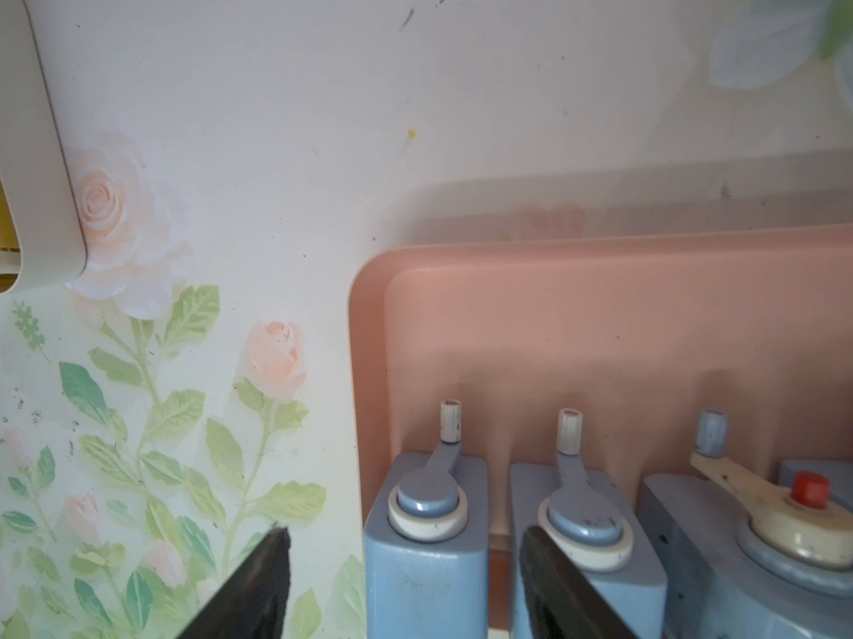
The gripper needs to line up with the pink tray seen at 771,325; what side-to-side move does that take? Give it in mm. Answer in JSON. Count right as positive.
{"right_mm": 175}
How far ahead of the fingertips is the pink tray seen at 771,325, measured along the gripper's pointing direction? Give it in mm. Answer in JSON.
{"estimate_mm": 96}
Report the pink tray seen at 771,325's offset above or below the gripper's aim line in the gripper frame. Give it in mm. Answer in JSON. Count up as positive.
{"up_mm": 15}
